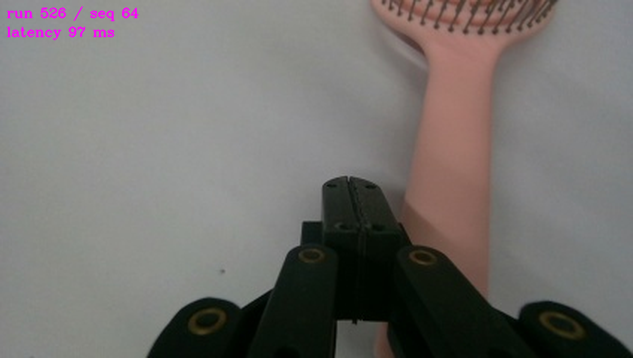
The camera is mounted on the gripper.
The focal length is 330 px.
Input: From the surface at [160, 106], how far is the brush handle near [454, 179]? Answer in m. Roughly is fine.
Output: 0.12
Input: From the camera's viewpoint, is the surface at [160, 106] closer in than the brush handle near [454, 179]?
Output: no
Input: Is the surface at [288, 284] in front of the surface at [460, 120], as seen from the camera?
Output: yes
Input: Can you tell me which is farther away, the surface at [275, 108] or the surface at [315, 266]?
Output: surface at [275, 108]
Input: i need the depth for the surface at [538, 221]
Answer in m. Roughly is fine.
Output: 0.11
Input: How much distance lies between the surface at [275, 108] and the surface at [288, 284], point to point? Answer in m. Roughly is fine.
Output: 0.09
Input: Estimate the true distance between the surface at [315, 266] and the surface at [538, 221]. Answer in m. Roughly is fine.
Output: 0.09
